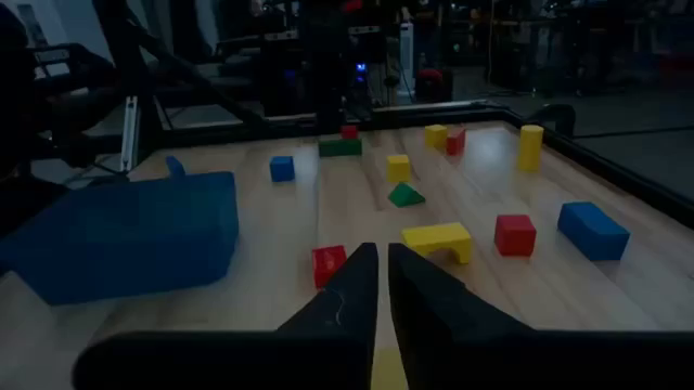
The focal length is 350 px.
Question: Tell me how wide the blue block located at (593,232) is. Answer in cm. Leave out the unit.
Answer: 4.1

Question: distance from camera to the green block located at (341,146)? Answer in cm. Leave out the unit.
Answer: 60.8

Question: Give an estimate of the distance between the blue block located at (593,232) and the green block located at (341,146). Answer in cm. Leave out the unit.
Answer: 39.0

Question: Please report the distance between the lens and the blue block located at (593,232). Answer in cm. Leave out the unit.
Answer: 32.7

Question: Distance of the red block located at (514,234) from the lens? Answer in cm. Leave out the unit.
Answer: 33.4

